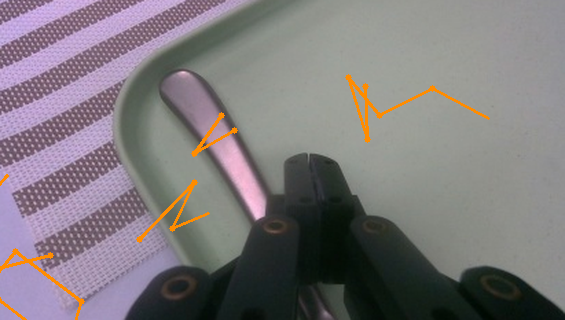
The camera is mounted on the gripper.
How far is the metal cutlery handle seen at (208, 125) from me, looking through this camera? 0.117m
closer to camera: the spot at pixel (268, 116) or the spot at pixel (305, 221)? the spot at pixel (305, 221)
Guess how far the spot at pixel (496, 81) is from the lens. 0.132m
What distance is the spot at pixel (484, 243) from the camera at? 0.113m
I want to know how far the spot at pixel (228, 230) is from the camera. 0.110m
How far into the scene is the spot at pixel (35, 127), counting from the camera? 0.120m
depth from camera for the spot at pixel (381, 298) 0.053m
